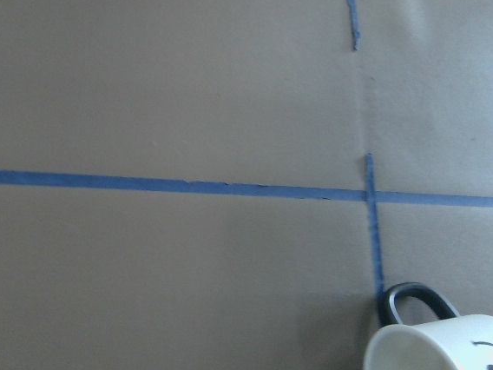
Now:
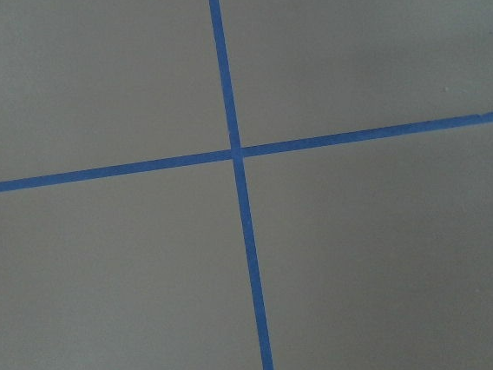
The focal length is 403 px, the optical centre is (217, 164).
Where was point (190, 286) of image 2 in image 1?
out of view
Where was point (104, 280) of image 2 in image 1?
out of view
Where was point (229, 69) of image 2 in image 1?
out of view
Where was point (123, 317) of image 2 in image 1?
out of view
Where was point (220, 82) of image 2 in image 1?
out of view
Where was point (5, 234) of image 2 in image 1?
out of view
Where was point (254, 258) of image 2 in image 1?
out of view
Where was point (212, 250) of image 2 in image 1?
out of view
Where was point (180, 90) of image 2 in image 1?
out of view
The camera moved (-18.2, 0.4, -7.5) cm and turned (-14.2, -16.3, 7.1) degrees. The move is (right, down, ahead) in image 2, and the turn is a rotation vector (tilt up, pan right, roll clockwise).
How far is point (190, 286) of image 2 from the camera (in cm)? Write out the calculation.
Same point in image 1: out of view, so can't triangulate
Depth: about 38.4 cm
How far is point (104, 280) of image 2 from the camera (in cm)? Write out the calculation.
Same point in image 1: out of view, so can't triangulate
Depth: about 38.8 cm
